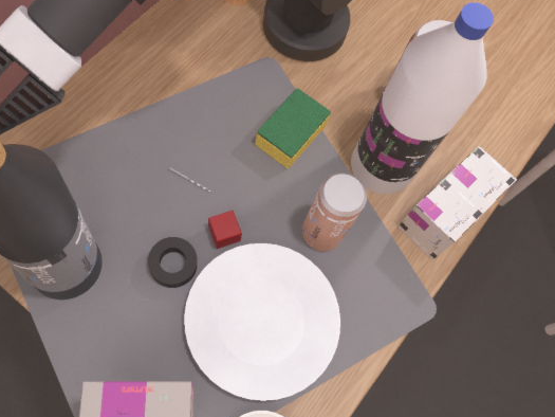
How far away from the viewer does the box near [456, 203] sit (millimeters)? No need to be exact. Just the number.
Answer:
735
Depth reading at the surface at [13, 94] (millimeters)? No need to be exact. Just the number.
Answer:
529
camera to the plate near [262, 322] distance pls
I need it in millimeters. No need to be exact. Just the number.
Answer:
726
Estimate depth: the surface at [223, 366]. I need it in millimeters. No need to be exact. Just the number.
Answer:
693
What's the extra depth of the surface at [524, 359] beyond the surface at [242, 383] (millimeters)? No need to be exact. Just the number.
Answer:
922
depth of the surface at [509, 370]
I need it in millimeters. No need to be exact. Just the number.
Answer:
1591
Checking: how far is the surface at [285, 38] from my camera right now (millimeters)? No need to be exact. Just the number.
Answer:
848
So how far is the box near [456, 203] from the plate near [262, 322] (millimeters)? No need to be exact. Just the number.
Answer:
275
